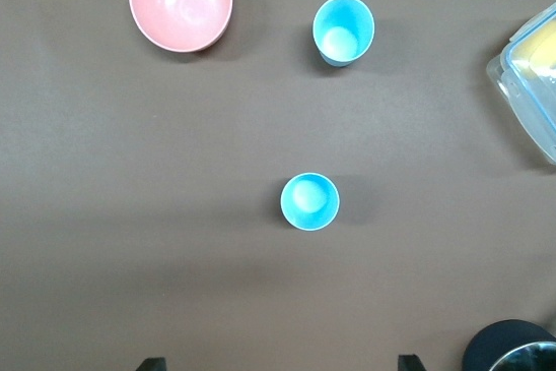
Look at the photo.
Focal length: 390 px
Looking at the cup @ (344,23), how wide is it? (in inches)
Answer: Approx. 3.2in.
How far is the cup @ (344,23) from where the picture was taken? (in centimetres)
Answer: Approx. 54.1cm.
